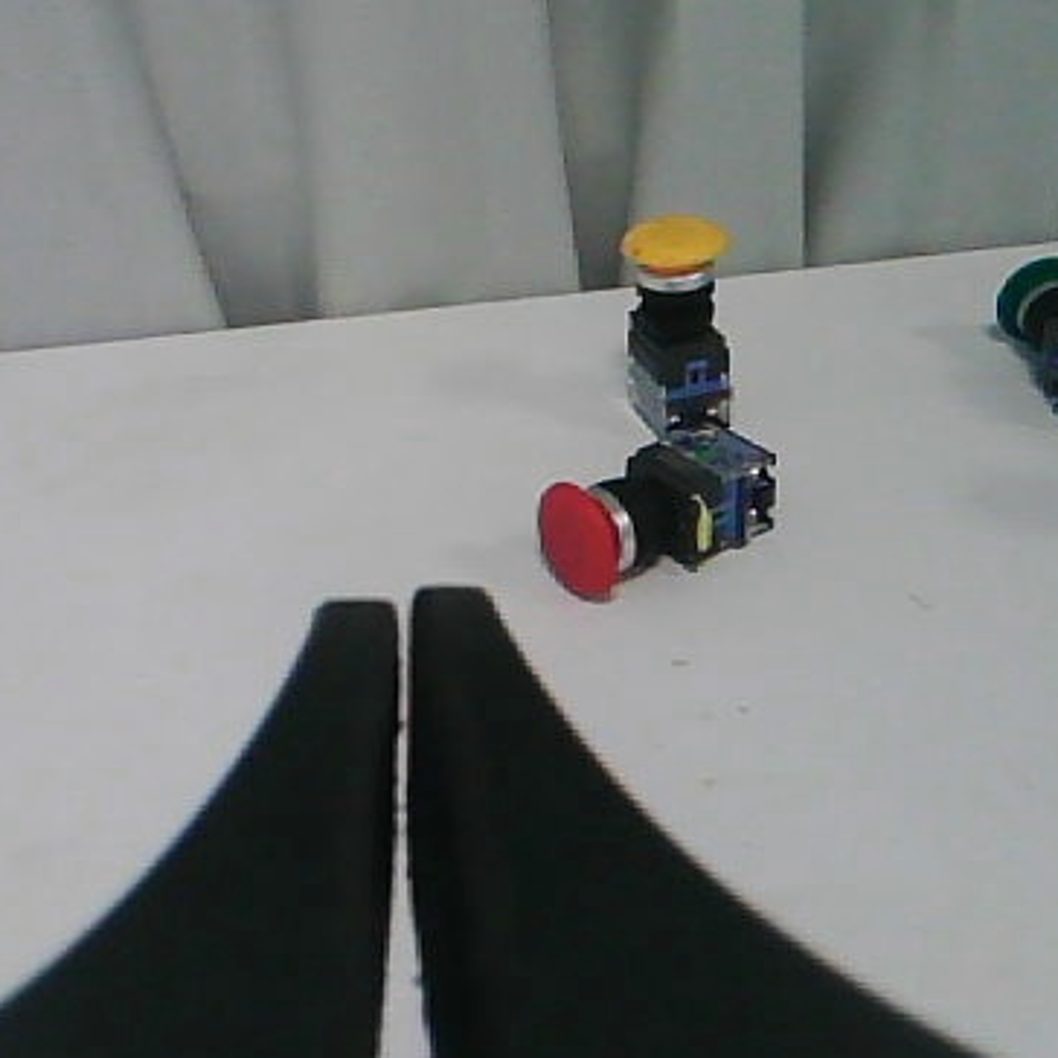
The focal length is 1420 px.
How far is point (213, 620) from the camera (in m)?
0.476
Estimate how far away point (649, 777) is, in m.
0.390
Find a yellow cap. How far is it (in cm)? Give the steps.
Location: (667, 242)
Opposite edges: (623, 245), (728, 245)
Apparent span = 728 − 623 = 105 px
Actual span ≈ 3.8 cm
Depth = focal length × actual span ÷ apparent span = 1420 × 3.8 ÷ 105 = 51.4 cm
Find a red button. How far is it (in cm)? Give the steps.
Location: (576, 527)
Opposite edges: (579, 486), (579, 594)
Apparent span = 594 − 486 = 108 px
Actual span ≈ 3.6 cm
Depth = focal length × actual span ÷ apparent span = 1420 × 3.6 ÷ 108 = 47.3 cm
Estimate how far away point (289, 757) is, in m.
0.089
